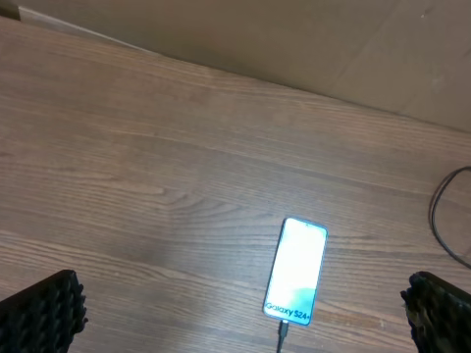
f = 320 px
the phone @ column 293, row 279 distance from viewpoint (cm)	50
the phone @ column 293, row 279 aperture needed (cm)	8
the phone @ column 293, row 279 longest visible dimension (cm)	16
